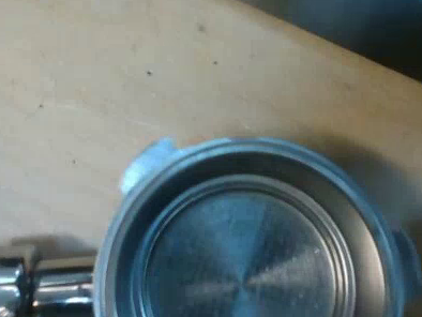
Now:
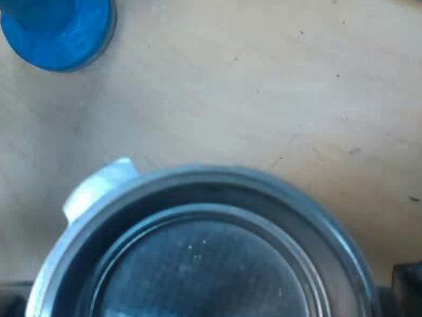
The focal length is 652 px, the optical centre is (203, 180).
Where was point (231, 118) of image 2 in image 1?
[29, 203]
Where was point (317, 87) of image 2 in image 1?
hidden
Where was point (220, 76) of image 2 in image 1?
[13, 133]
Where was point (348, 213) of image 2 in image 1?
out of view
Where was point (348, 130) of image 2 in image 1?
hidden
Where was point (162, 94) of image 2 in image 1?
out of view
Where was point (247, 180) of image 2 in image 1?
moved
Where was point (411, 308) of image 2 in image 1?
on the gripper
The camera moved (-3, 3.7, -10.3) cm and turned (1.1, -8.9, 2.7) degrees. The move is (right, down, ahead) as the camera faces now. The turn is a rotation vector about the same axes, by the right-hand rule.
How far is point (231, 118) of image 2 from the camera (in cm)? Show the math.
Same point in image 1: (29, 203)
Lens distortion: small
Corrected for the turn = (29, 203) rotated by (-1.1, 8.9, -2.7) degrees = (135, 220)
Disparity in y = 220 - 118 = 102 px
Pixels from centre = 220 - 180 = 40 px
Depth = (focal length * move down - pixels from centre * move ahead) / disparity = (652 * 3.7 - 40 * (-10.3)) / 102 = (2412.4 - (-412)) / 102 = 2824.4 / 102 = 27.7 cm
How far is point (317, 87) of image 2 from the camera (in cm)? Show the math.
Same point in image 1: hidden, so can't triangulate
Estimated depth ≈ 27.1 cm
